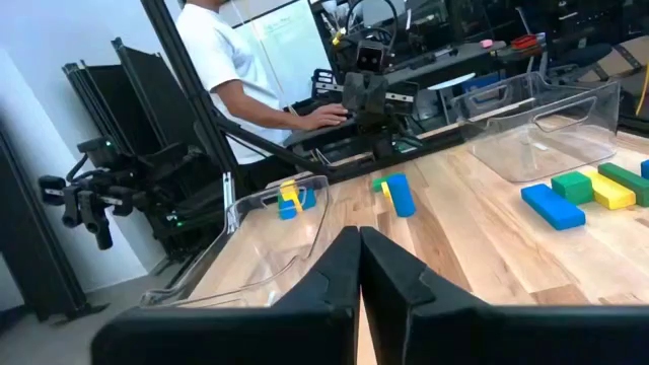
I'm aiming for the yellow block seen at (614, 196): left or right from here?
Looks like right.
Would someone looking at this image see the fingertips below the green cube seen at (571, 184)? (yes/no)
Yes.
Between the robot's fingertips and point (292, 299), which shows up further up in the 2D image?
In the 2D image, the robot's fingertips appear further up.
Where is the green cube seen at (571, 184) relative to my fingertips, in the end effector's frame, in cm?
The TCP reaches the green cube seen at (571, 184) after a tool-frame translation of 27.1 cm to the right, 8.1 cm down and 26.6 cm forward.
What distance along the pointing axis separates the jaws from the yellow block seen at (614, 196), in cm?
Around 23.7 cm to go.
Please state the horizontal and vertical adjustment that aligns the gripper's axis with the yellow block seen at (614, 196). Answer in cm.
Move 29.9 cm to the right and 8.4 cm down.
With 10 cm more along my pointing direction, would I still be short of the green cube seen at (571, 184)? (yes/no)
yes
